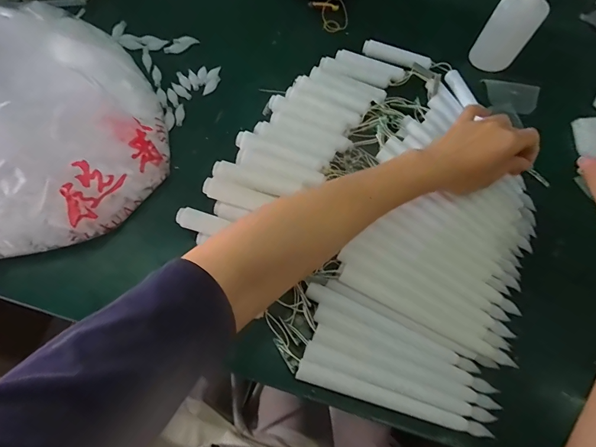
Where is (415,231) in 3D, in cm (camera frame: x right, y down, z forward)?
(12.4, 0.8, 37.0)

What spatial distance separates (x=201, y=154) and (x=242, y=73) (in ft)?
0.427

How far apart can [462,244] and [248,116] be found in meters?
0.286

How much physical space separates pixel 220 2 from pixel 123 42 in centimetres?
15.0

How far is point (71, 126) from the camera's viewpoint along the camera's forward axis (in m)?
0.354

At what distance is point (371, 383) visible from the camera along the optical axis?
305mm

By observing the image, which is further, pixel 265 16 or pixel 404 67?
pixel 265 16

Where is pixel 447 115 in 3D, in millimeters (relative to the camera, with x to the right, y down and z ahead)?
(179, -129, 421)

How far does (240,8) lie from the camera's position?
0.504 meters

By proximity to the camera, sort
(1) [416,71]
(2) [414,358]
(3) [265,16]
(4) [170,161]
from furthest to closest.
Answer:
(3) [265,16] → (1) [416,71] → (4) [170,161] → (2) [414,358]

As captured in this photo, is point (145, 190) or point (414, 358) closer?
point (414, 358)

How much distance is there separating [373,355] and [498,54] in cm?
40.1

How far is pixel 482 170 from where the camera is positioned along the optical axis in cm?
32.9

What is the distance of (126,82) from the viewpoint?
1.289 feet

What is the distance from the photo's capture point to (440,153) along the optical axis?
1.055 feet

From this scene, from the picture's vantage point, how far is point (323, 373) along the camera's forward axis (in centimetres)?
30.7

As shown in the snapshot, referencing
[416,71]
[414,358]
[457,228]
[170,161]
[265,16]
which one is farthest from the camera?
[265,16]

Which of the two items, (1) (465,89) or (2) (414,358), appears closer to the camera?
(2) (414,358)

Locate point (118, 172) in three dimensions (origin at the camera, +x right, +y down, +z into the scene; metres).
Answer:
(-0.182, -0.051, 0.357)

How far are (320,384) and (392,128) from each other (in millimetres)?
297

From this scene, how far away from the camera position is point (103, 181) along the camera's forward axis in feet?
1.126

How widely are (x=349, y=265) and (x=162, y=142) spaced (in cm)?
24.7

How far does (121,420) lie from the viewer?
0.176 meters
